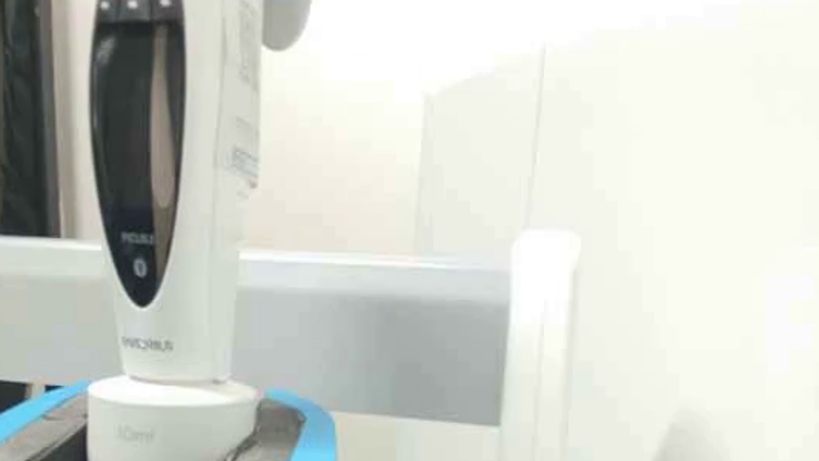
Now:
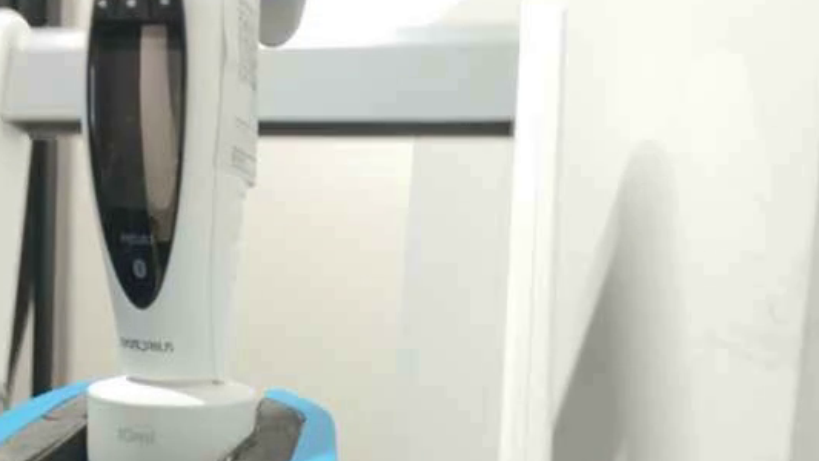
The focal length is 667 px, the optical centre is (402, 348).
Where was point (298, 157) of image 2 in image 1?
[315, 157]
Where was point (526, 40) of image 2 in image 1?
[520, 306]
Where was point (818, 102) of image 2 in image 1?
out of view
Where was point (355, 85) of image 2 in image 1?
[280, 353]
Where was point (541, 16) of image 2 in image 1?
[543, 269]
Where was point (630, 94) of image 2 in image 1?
[680, 324]
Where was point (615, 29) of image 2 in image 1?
[662, 219]
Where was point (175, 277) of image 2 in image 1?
moved
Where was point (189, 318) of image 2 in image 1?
moved
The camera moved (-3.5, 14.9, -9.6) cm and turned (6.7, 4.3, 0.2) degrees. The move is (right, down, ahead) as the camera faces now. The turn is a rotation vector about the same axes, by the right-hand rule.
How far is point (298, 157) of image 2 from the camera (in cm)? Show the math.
In image 1: (315, 157)
Lens distortion: small
Without the rotation = (315, 157) rotated by (-6.7, -4.3, -0.2) degrees = (266, 238)
Shift in y = 238 - 157 = 81 px
Pixels from centre = 238 - 348 = -110 px
Depth = (focal length * move down - pixels from centre * move ahead) / shift = (667 * 14.9 - (-110) * (-9.6)) / 81 = (9938.3 - 1056) / 81 = 8882.3 / 81 = 109.7 cm
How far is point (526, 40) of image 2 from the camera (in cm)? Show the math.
In image 1: (520, 306)
Lens distortion: small
Without the rotation = (520, 306) rotated by (-6.7, -4.3, -0.2) degrees = (469, 384)
Shift in y = 384 - 40 = 344 px
Pixels from centre = 384 - 348 = 36 px
Depth = (focal length * move down - pixels from centre * move ahead) / shift = (667 * 14.9 - 36 * (-9.6)) / 344 = (9938.3 - (-345.6)) / 344 = 10283.9 / 344 = 29.9 cm
